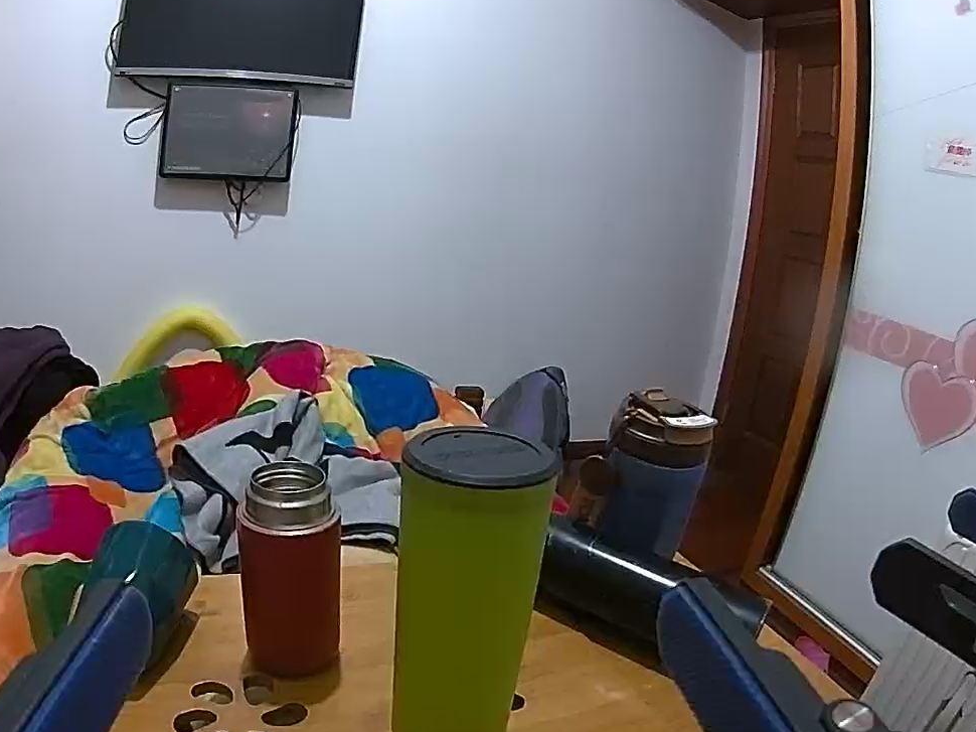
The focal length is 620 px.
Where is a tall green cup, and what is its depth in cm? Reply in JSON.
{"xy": [468, 603], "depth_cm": 24.8}
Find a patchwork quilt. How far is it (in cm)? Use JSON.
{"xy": [245, 404], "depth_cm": 97.1}
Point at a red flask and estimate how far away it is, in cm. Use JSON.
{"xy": [291, 570], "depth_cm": 33.5}
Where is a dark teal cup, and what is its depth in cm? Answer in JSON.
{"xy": [144, 565], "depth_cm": 35.8}
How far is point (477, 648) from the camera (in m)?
0.256
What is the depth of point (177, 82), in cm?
159.1
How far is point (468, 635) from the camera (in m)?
0.253
